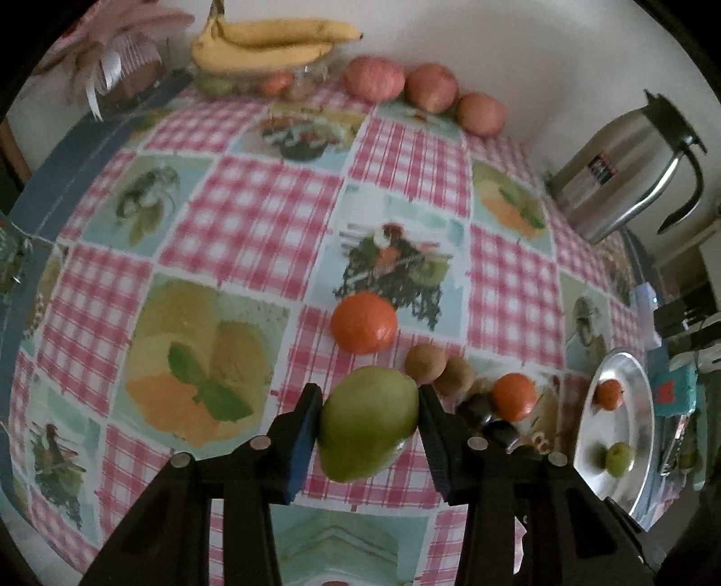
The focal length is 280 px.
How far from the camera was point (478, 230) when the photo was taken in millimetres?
239

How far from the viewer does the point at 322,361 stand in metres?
0.173

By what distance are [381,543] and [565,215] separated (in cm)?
43.4

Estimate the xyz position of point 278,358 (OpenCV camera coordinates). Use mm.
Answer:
(-55, 26, 167)

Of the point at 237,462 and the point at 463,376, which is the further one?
the point at 463,376

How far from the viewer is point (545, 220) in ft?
0.905

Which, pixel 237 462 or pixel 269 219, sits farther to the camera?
pixel 269 219

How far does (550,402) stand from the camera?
20.2cm

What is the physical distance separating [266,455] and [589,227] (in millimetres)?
438

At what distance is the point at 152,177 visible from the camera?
182 millimetres

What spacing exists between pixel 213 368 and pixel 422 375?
0.432 feet

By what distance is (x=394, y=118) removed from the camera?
0.274m

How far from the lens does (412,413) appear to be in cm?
10.6

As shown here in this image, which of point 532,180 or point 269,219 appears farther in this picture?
point 532,180

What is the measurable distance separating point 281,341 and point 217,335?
4.3 cm

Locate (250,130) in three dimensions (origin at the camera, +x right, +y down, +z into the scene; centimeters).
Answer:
(-11.8, -19.1, 21.9)

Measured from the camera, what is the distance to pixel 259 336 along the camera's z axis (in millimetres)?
168

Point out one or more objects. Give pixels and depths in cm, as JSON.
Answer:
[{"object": "green mango", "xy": [369, 424], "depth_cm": 9.6}]
